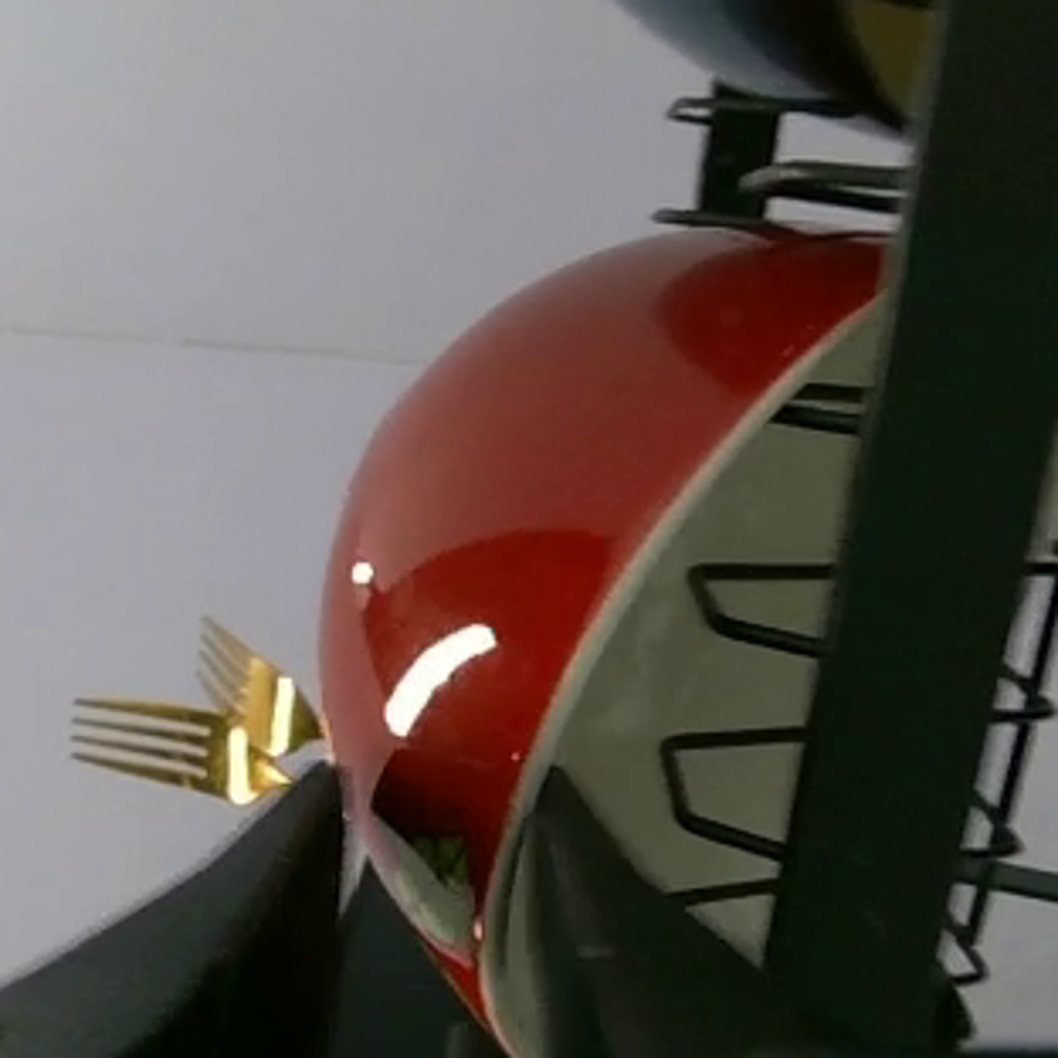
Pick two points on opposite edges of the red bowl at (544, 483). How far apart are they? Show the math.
Actual size ≈ 9.5 cm
Opposite edges: (489, 1028), (642, 242)
Apparent size = √((642 − 489)² + (1028 − 242)²) = 801 px
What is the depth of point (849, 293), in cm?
14.2
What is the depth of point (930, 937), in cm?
13.5
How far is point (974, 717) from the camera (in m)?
0.128
